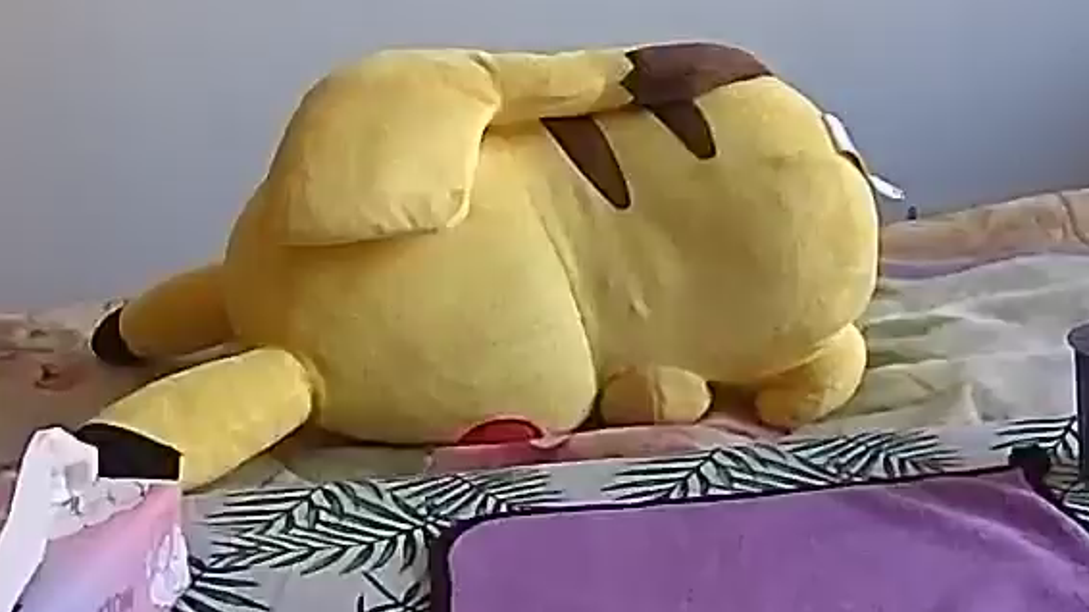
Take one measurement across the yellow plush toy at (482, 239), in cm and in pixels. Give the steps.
Physical span ≈ 21.2 cm
Endpoints: (464, 50), (500, 420)
Apparent span = √((500 - 464)² + (420 - 50)²) = 372 px
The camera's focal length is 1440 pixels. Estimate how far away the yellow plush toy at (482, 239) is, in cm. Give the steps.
Depth = focal length · physical span / apparent span = 1440 · 21.2 / 372 = 82.1 cm
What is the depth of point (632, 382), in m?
0.81
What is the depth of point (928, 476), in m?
0.66
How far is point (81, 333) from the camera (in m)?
1.03
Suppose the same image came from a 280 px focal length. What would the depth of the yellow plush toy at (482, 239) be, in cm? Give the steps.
Depth = focal length · physical span / apparent span = 280 · 21.2 / 372 = 16.0 cm
